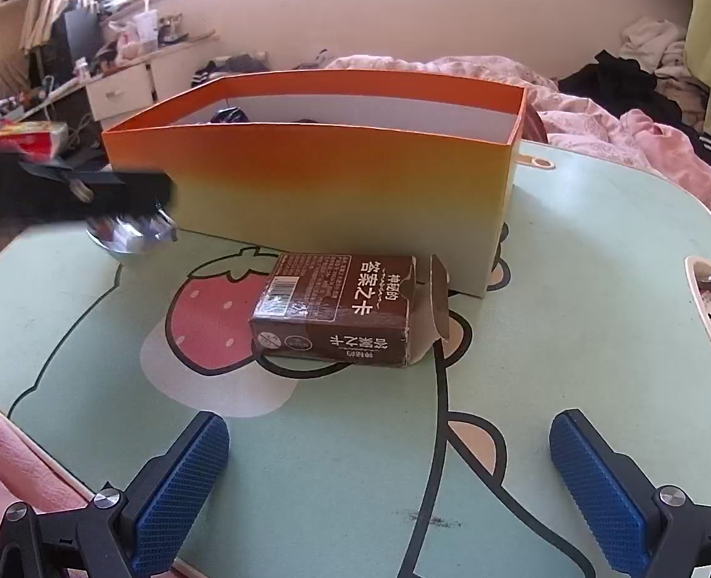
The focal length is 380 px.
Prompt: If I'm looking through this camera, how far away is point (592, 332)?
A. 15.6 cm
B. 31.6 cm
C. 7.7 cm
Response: A

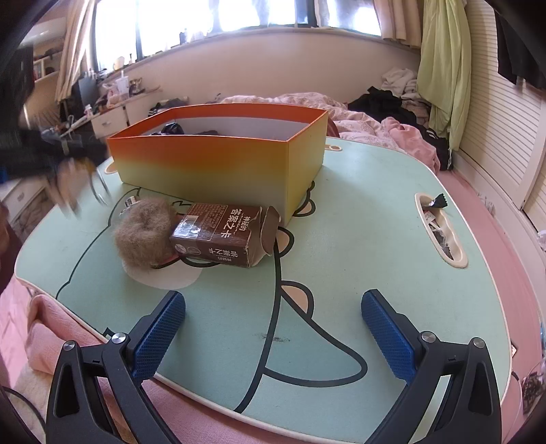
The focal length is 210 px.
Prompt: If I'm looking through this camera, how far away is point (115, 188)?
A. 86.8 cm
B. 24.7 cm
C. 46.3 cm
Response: B

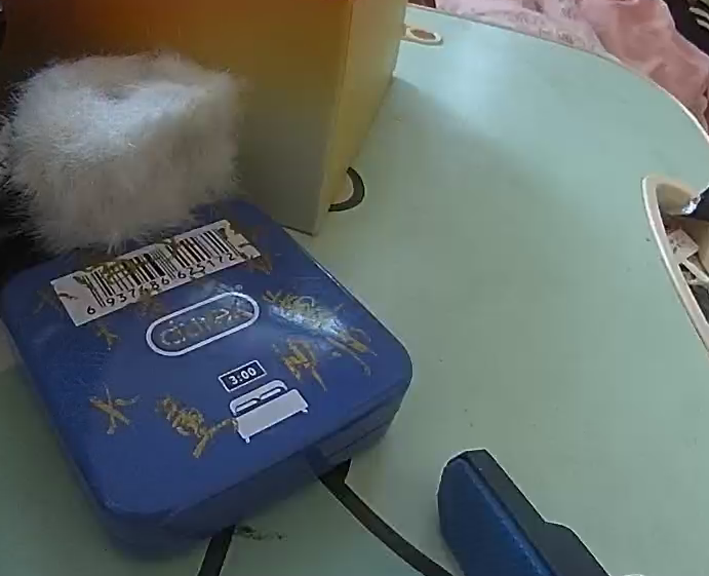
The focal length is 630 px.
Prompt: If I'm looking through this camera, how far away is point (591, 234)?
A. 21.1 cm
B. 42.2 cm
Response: A

